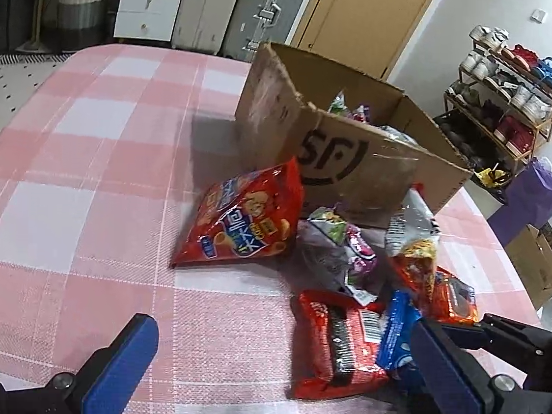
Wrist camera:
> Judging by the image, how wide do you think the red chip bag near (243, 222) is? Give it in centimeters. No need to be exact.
7 centimeters.
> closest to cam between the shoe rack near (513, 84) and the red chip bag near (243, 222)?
The red chip bag.
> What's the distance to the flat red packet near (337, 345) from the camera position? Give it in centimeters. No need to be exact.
21 centimeters.
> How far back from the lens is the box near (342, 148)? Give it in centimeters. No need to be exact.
27 centimeters.
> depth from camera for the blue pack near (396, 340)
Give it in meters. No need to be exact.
0.23 meters.
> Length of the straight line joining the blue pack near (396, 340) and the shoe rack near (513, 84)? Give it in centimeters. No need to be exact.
224 centimeters.
